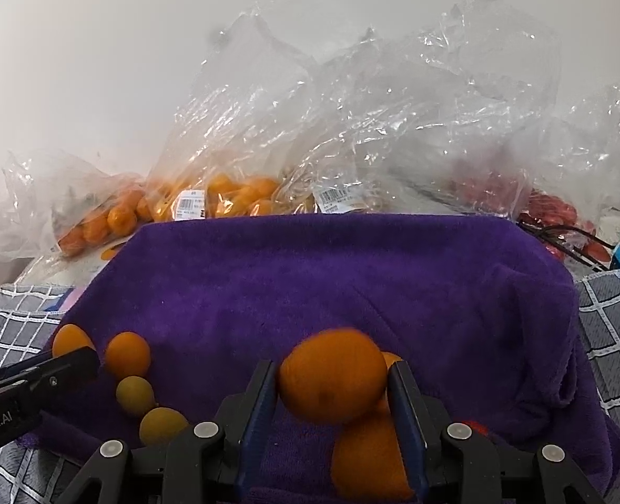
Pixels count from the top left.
Which one's nearer, point (460, 22) or point (522, 128)? Point (460, 22)
Give me the range from the camera to point (111, 494). 0.045 m
Quick one: depth of point (509, 250)? 0.198 m
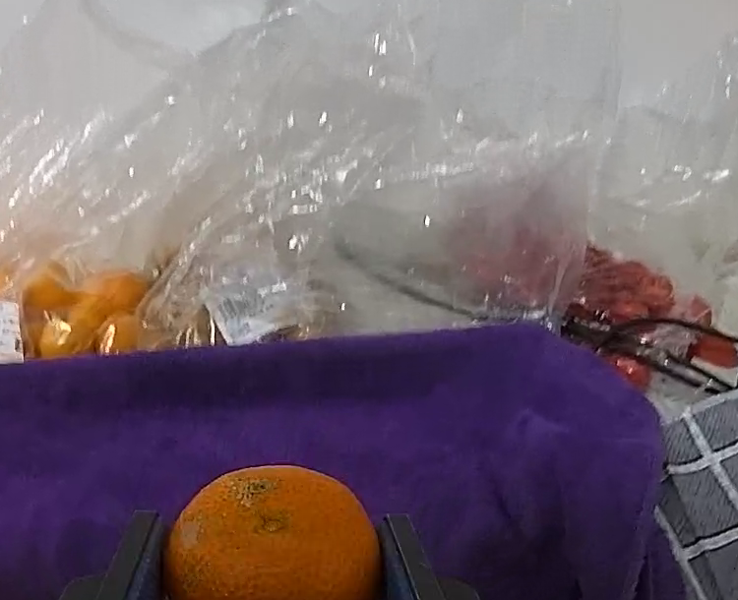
Which one's nearer, point (656, 342) or point (98, 562)? Point (98, 562)
Give me the range from the camera to point (327, 185). 0.283 m
Quick one: depth of point (18, 11)? 0.323 m
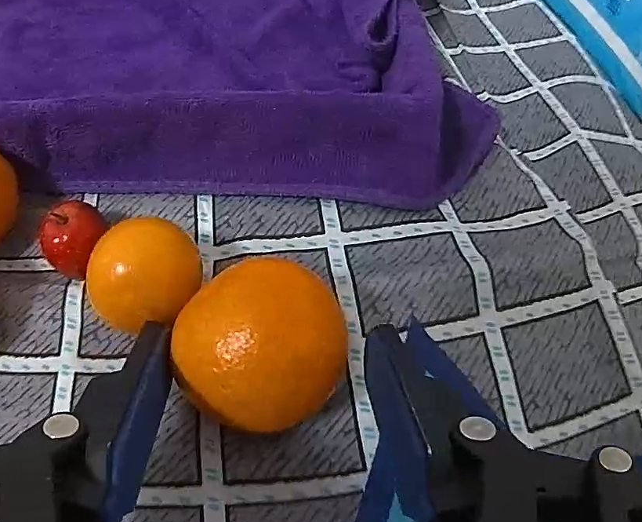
Which one's nearer, point (311, 487) or point (363, 284)? Point (311, 487)
Give me the range from the camera to point (596, 242). 0.159 m
Quick one: depth of point (591, 143)? 0.188 m
